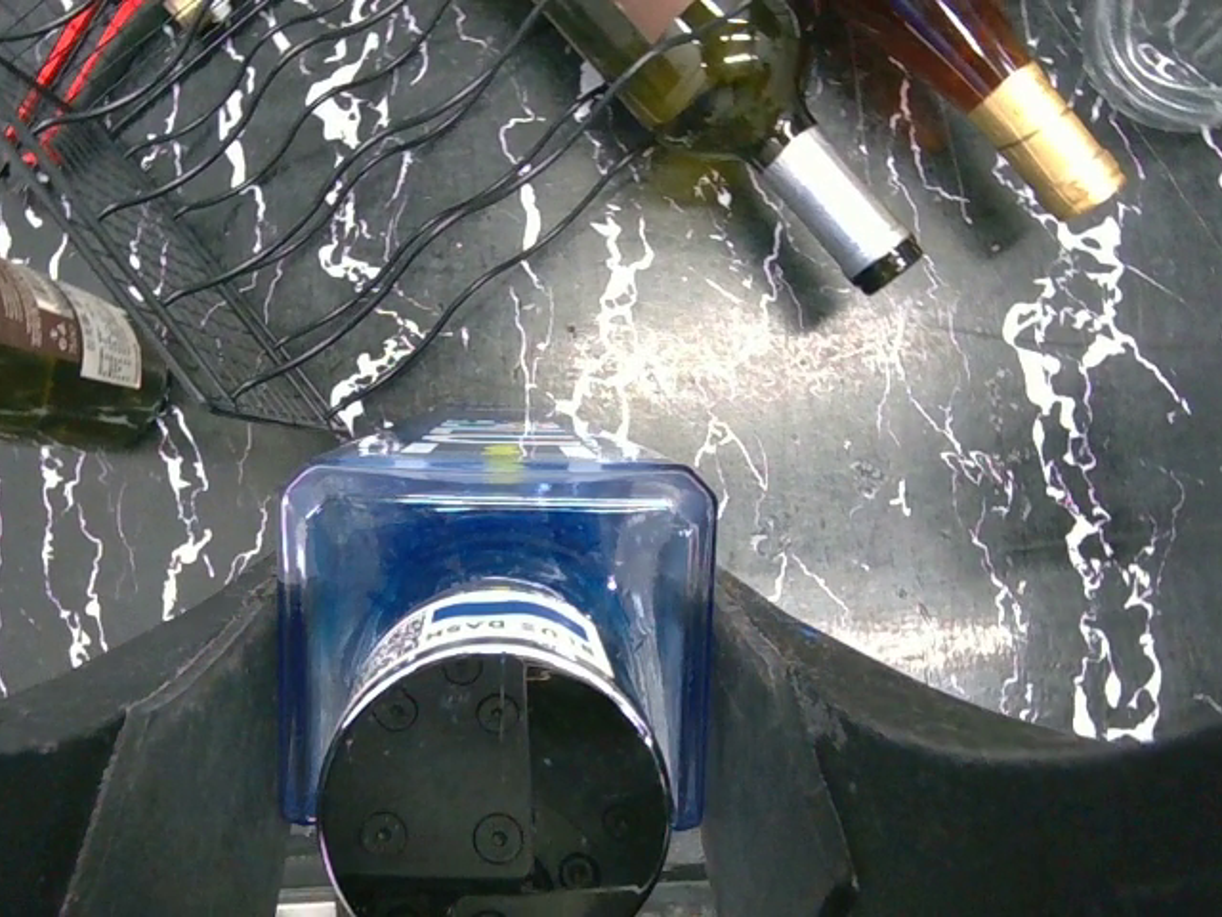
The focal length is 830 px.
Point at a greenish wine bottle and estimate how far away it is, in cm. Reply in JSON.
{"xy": [716, 94], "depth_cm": 32.7}
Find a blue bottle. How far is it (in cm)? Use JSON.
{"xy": [474, 501], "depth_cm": 11.7}
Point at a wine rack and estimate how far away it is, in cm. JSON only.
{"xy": [161, 163], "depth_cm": 41.4}
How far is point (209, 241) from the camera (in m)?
0.411
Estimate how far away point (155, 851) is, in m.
0.077
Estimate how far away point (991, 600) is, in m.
0.378
